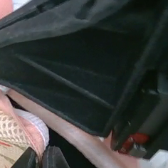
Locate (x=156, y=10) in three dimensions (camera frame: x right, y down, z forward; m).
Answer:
(0.021, -0.021, 0.096)

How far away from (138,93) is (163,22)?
31 millimetres

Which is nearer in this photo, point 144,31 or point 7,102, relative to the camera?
point 144,31

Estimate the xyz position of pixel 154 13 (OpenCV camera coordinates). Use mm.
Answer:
(21, -21, 96)

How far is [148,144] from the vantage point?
128 millimetres

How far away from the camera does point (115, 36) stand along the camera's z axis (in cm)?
11.7

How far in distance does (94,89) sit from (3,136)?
0.059 meters

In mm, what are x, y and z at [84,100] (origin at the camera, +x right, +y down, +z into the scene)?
(0, 8, 144)

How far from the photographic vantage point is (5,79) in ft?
0.484

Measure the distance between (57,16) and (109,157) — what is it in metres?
0.082

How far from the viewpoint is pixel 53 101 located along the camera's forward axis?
0.480 feet

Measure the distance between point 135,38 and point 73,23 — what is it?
0.89 inches

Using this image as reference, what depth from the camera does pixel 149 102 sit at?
10.8 centimetres

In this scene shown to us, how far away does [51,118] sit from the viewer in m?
0.163

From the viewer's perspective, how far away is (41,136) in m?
0.149

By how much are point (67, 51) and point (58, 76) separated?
0.039 feet

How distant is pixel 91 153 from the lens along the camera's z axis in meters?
0.160

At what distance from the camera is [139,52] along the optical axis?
107 mm
